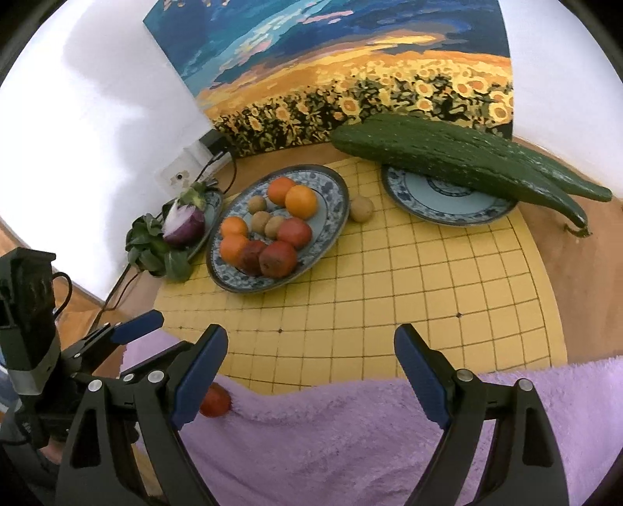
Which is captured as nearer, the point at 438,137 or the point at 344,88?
the point at 438,137

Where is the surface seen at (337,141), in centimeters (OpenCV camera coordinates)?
(2.8, -13.4, 24.3)

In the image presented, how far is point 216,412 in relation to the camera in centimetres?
14.8

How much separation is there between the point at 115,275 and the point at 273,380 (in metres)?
0.505

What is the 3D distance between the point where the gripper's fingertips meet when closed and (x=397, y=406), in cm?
7.6

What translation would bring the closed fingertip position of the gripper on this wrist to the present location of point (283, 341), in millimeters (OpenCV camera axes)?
(-25, 31, 61)

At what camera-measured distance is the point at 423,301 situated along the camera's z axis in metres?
0.162

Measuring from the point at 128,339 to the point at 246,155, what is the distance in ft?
1.310

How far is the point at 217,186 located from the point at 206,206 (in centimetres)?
7.2

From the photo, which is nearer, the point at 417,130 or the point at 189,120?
the point at 417,130

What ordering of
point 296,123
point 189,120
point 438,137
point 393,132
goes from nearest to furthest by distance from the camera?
point 438,137, point 393,132, point 296,123, point 189,120

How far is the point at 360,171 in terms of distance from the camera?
0.876 feet

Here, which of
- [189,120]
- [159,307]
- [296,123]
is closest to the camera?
[159,307]

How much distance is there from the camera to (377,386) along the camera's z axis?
13.7 centimetres

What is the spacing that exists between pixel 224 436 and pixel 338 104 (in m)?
0.398

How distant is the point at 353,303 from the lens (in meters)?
0.185

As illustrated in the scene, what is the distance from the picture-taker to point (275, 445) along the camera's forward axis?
0.430 ft

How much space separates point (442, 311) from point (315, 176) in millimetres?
204

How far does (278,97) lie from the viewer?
0.297 m

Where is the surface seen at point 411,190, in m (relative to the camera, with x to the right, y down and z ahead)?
(0.098, -0.069, 0.215)

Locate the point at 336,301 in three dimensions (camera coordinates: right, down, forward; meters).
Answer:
(0.020, 0.033, 0.192)

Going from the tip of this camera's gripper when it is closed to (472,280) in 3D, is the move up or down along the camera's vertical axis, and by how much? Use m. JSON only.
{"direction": "up", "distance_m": 0.022}

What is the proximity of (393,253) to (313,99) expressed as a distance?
24.9cm

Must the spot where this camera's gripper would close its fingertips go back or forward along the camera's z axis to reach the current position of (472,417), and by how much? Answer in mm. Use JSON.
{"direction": "back", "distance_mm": 83}

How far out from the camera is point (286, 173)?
11.72 inches

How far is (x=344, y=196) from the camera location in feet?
0.744

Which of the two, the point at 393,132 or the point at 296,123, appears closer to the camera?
the point at 393,132
